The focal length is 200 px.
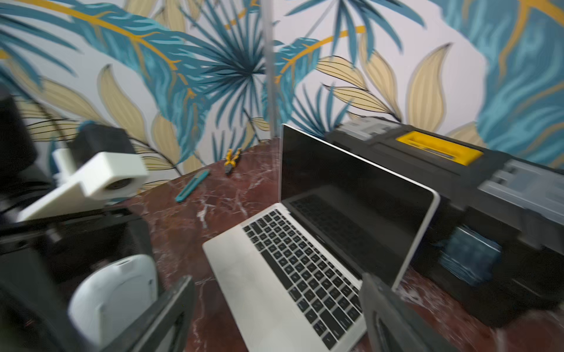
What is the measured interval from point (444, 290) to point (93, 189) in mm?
494

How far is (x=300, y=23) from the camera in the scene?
65.1 cm

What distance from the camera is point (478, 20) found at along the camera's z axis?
14.57 inches

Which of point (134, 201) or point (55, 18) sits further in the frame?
point (134, 201)

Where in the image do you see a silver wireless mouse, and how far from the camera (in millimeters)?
(112, 292), 135 millimeters

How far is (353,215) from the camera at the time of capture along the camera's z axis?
0.335m

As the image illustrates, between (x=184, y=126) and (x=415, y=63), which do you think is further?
(x=184, y=126)

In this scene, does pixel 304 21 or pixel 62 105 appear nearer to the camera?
pixel 62 105

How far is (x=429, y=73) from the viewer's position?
17.73 inches

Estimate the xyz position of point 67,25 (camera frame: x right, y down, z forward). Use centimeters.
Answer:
(-47.9, -31.4, 44.9)

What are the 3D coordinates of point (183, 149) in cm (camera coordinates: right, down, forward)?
(-34.3, -8.2, 72.5)

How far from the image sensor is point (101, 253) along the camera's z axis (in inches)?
7.27

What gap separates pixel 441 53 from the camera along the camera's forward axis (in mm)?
425

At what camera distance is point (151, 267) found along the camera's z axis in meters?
0.164

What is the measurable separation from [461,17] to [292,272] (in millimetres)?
567

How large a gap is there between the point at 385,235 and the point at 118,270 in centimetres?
31.8

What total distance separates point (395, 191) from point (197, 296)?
1.205ft

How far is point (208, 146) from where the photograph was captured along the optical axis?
0.783 metres
